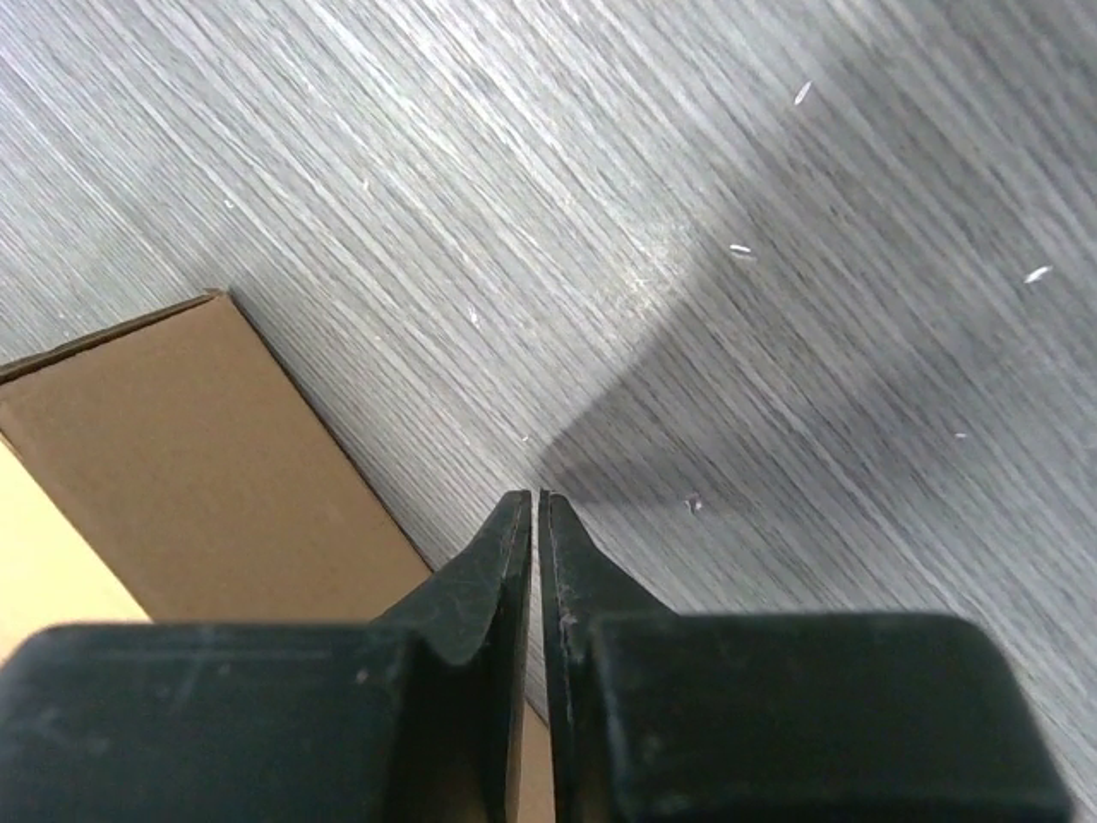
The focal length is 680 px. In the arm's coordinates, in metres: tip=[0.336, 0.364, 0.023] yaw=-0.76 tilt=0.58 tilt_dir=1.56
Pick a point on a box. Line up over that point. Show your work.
Box: at (177, 487)
Spot straight below the gripper: (544, 482)
Gap right in the image ≈ -0.072 m
Gap up in the image ≈ 0.003 m
Image right, in the arm's axes = (cos(yaw), sin(yaw)) = (cos(-0.76), sin(-0.76)) = (0.725, -0.689)
Image up, in the arm's axes = (-sin(yaw), cos(yaw)) = (0.689, 0.725)
Move = gap right × image right + gap up × image up = -0.072 × (0.725, -0.689) + 0.003 × (0.689, 0.725) = (-0.050, 0.052) m
Goal = tip + move = (0.336, 0.364) + (-0.050, 0.052) = (0.286, 0.416) m
Length of the move = √((-0.050)² + 0.052²) = 0.072 m
Already lined up (within 0.02 m)? 0.072 ≥ 0.02, so no
